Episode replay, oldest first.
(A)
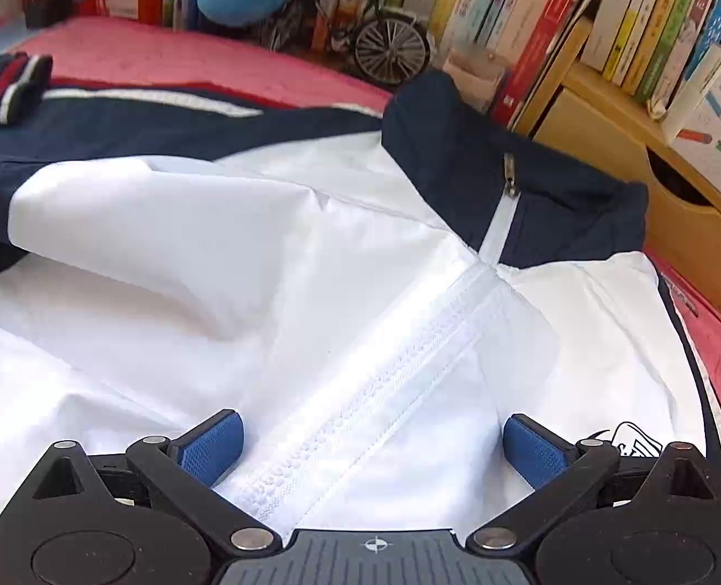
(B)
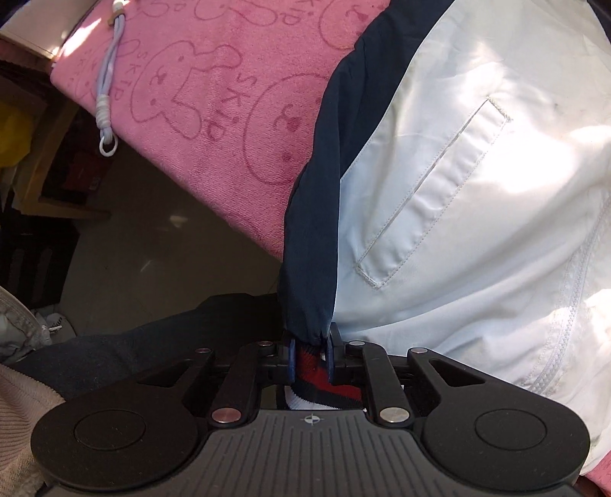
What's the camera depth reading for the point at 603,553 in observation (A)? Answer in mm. About 45mm
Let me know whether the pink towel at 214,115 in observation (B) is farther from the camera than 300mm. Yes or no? No
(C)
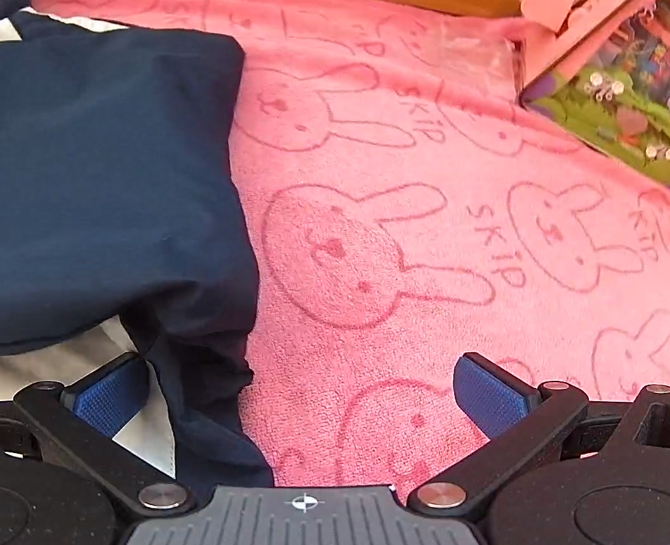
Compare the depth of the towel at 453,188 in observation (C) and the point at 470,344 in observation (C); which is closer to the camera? The point at 470,344 in observation (C)
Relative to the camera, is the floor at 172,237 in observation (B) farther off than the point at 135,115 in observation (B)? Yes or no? Yes
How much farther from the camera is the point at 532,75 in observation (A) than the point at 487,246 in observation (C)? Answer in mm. 63mm
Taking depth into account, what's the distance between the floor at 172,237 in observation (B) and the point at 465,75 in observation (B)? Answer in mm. About 1032mm
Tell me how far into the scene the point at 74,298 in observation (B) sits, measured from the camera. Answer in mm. About 1079mm
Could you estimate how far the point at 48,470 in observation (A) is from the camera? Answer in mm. About 66mm
